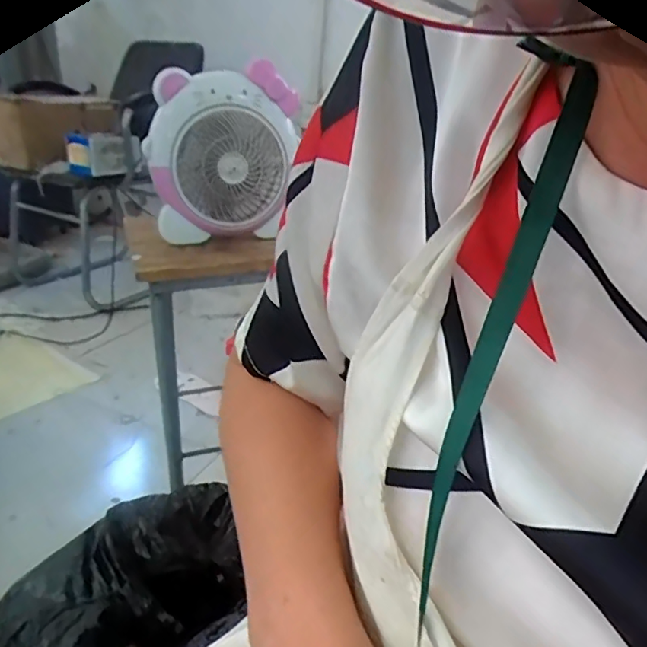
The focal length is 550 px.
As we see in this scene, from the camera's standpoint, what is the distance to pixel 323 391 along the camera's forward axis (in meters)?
0.342

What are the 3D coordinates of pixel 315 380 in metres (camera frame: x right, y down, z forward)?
(-0.005, 0.035, 0.339)

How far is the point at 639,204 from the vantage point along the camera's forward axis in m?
0.162

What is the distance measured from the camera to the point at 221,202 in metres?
0.924

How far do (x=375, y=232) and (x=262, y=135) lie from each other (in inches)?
29.46

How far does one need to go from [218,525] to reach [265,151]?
0.599m

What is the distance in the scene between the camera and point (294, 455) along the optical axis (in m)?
0.345

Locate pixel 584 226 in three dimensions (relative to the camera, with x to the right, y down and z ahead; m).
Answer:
(0.083, -0.031, 0.176)

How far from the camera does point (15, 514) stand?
1.164m

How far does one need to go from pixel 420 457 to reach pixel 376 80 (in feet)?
0.530

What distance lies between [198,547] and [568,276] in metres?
0.717

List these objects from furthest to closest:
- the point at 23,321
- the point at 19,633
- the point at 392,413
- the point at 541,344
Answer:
the point at 23,321
the point at 19,633
the point at 392,413
the point at 541,344

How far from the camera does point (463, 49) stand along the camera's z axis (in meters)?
0.217

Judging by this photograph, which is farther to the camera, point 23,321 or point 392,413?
point 23,321

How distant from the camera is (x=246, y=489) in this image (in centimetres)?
34.0

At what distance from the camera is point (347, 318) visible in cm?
25.2

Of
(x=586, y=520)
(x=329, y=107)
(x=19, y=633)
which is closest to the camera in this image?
(x=586, y=520)

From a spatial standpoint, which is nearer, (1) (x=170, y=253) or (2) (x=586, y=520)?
(2) (x=586, y=520)

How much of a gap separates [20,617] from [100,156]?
53.27 inches

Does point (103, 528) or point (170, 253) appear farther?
point (170, 253)

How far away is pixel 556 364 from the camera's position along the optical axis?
0.198 meters

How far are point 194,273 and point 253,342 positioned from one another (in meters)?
0.518

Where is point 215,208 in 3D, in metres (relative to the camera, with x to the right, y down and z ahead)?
(-0.181, -0.194, 0.924)
